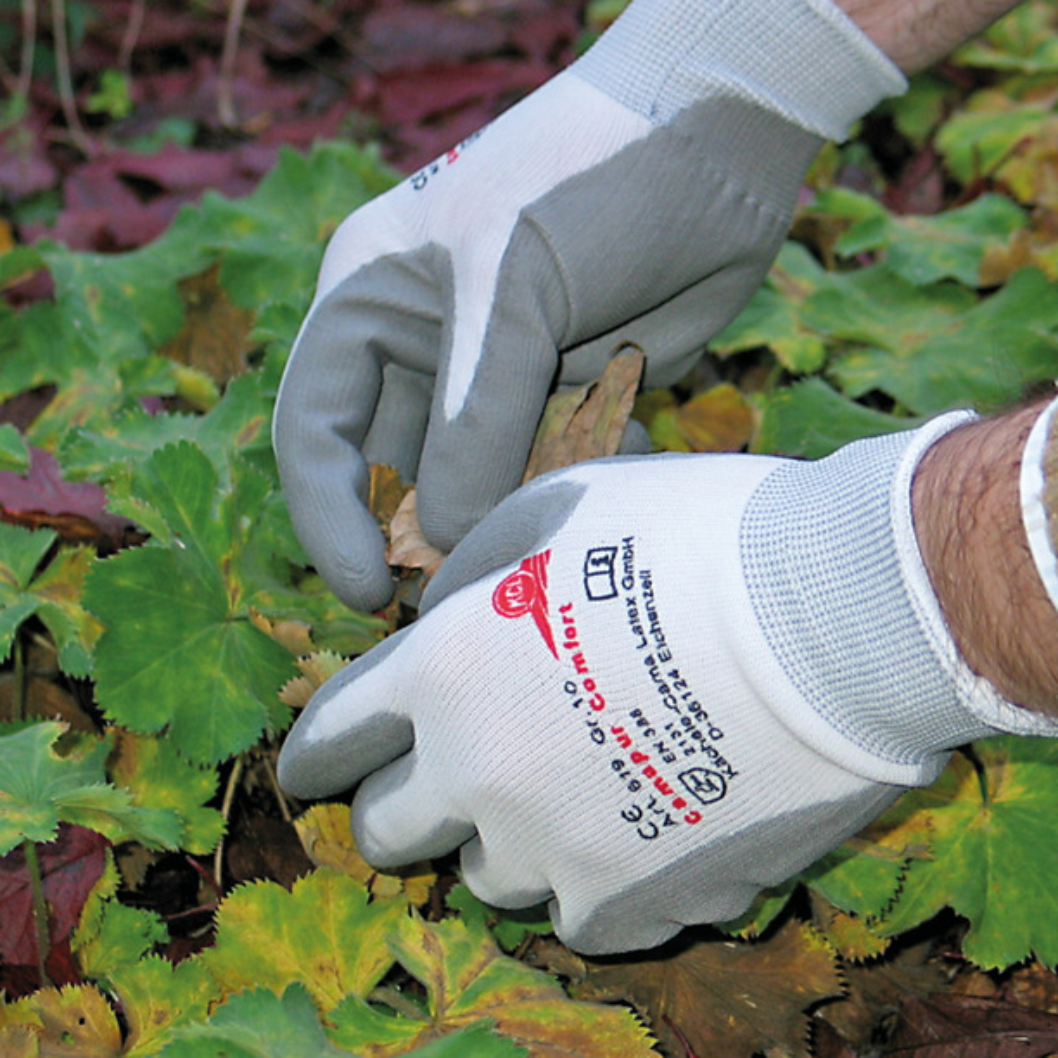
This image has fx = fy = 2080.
### I'm curious how wide the gardening glove at column 654, row 687 is. In millimeters, please.
130 mm

### What length does the glove cuff at column 866, row 614 have in millimeters?
88 mm

### wondering how long the serrated green leaf at column 192, row 609 is
In millimeters, please.
96 mm

### I'm trying to tell which is farther from the camera, the serrated green leaf at column 192, row 609 or the gardening glove at column 654, row 687.
the serrated green leaf

